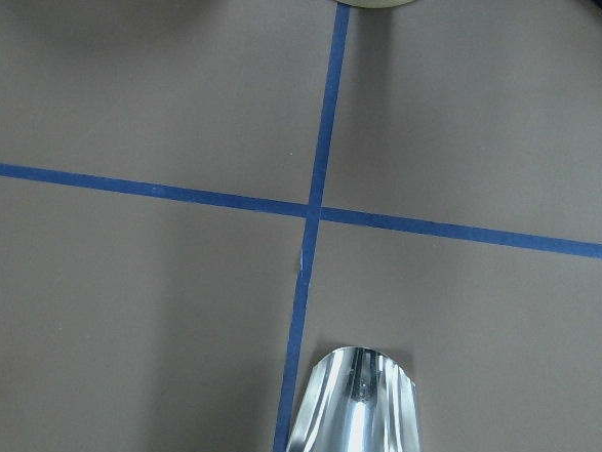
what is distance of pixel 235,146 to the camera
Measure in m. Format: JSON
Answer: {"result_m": 0.357}
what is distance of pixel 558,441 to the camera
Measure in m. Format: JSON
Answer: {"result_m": 0.338}
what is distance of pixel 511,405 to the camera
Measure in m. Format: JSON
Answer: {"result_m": 0.341}
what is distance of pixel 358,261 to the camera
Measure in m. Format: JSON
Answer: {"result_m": 0.350}
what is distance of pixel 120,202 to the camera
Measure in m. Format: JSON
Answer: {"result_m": 0.362}
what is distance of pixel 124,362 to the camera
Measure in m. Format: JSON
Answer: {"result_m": 0.359}
